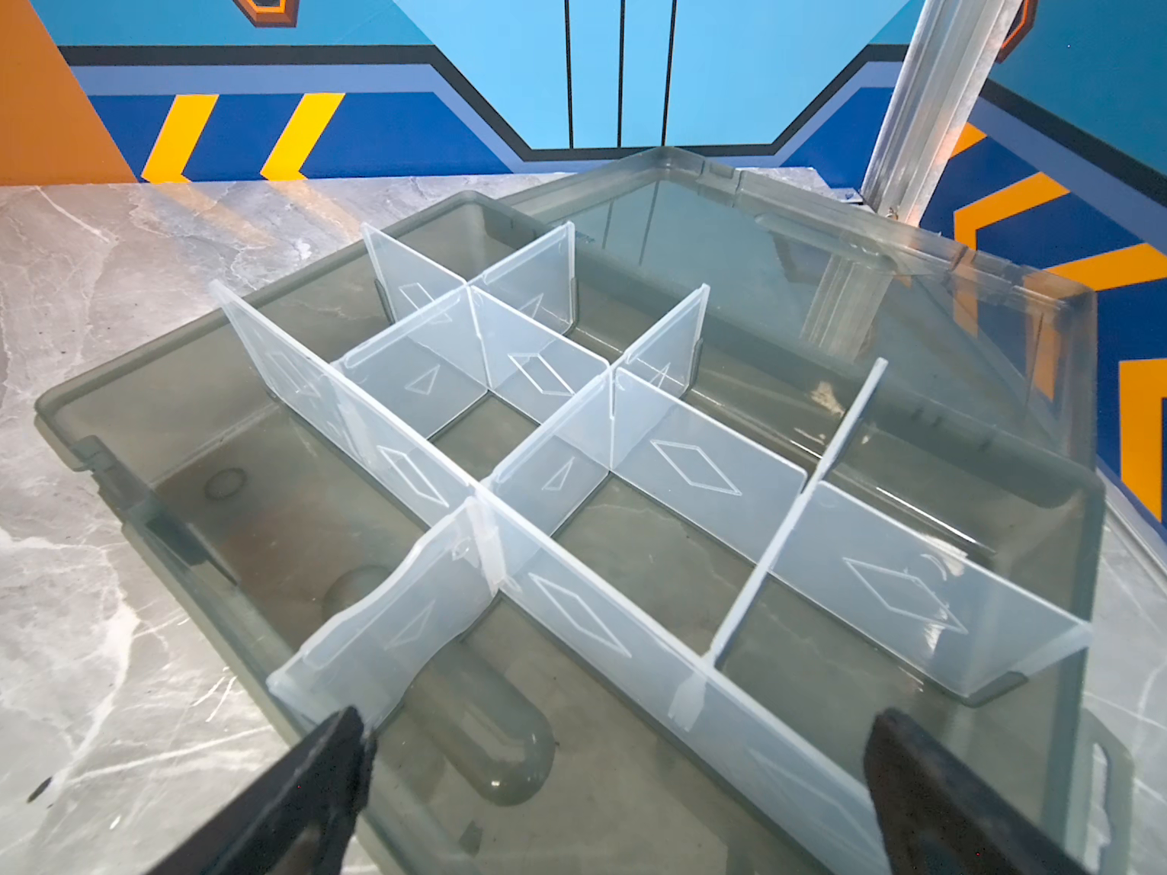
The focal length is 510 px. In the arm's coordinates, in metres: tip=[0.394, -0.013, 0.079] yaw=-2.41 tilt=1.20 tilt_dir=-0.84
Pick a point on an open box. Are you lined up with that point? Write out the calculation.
Open box: at (106, 396)
Going straight down, the gripper lands at: (607, 803)
Offset right in the image ≈ -0.179 m
Offset up in the image ≈ 0.109 m
Image right, in the arm's axes = (cos(yaw), sin(yaw)) = (cos(-2.41), sin(-2.41)) = (-0.744, -0.668)
Image up, in the arm's axes = (-sin(yaw), cos(yaw)) = (0.668, -0.744)
Move = offset right × image right + offset up × image up = -0.179 × (-0.744, -0.668) + 0.109 × (0.668, -0.744) = (0.206, 0.038) m
Target = tip + move = (0.394, -0.013) + (0.206, 0.038) = (0.600, 0.025) m
Length of the move = √(0.206² + 0.038²) = 0.209 m
Lined up (within 0.02 m)? 0.209 ≥ 0.02, so no
